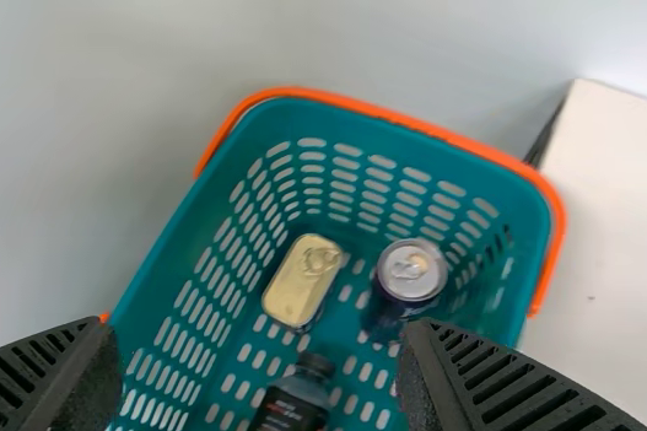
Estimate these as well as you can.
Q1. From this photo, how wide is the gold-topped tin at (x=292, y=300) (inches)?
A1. 2.2

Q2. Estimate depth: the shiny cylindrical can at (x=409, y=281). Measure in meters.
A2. 0.387

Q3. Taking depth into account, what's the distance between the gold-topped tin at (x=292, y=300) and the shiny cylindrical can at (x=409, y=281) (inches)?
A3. 5.6

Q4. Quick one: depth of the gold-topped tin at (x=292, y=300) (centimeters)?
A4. 49.3

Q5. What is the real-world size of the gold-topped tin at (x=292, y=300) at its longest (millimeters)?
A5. 103

